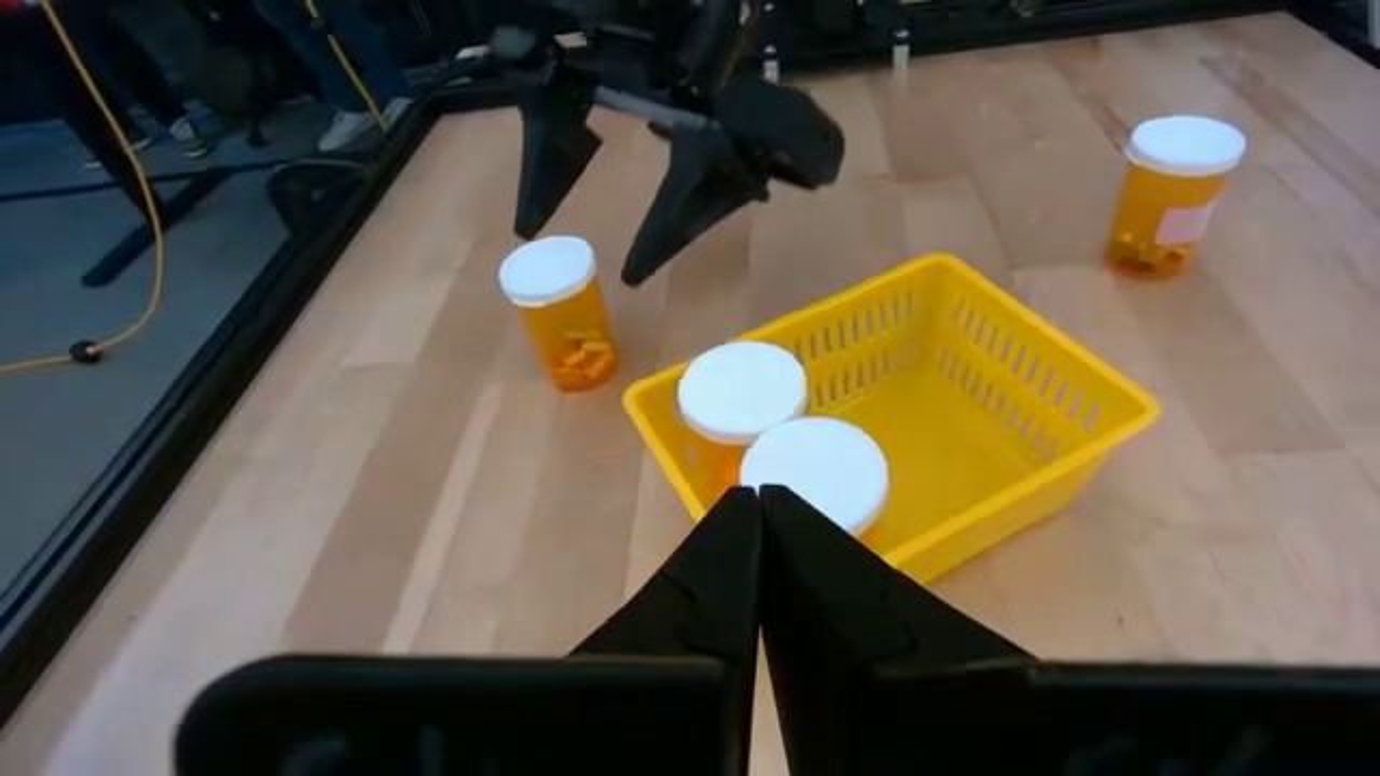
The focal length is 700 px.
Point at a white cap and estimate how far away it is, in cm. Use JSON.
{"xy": [816, 455], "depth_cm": 21.1}
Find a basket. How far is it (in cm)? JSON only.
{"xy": [995, 408], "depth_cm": 28.9}
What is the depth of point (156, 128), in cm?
312.7
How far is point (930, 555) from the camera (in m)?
0.214
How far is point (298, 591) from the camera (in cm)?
28.5
